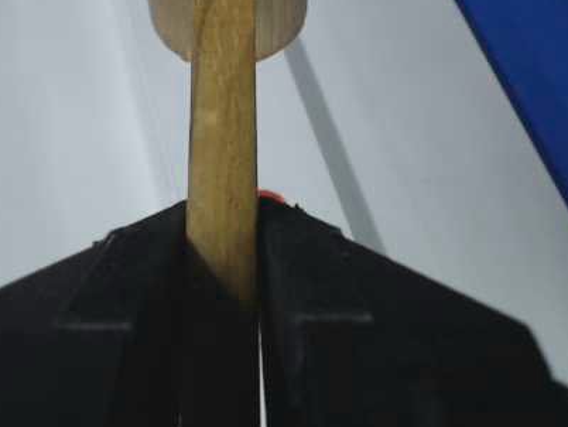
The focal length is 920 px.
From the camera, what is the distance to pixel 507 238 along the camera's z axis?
0.33m

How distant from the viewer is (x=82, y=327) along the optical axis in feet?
0.27

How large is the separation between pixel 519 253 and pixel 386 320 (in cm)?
25.1

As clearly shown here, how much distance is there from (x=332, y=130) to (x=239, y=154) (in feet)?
0.73

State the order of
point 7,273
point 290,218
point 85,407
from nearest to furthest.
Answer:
point 85,407
point 290,218
point 7,273

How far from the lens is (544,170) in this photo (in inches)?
13.62

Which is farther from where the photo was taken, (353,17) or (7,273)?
(353,17)

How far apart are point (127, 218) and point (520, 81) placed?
167 millimetres

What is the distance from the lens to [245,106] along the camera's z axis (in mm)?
137

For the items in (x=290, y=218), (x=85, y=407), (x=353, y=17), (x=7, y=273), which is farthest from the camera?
(x=353, y=17)

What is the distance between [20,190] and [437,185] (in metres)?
0.15

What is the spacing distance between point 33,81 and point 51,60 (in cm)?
1.3

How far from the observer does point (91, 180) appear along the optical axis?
1.122ft

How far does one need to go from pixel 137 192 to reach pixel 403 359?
0.879 feet

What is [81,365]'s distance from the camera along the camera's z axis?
7.7 cm

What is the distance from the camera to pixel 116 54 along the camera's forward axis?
37.2cm

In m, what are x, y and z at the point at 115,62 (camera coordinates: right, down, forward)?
(-0.069, -0.061, 0.369)

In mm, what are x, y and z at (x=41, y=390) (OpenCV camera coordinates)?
(-19, 14, 73)

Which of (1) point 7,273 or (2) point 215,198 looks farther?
(1) point 7,273

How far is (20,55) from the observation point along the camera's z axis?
37.1 cm

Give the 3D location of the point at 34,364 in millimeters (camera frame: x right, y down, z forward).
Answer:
(-21, 13, 77)

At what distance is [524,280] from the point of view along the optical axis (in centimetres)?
32.3

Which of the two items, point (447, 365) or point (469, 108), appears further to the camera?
point (469, 108)
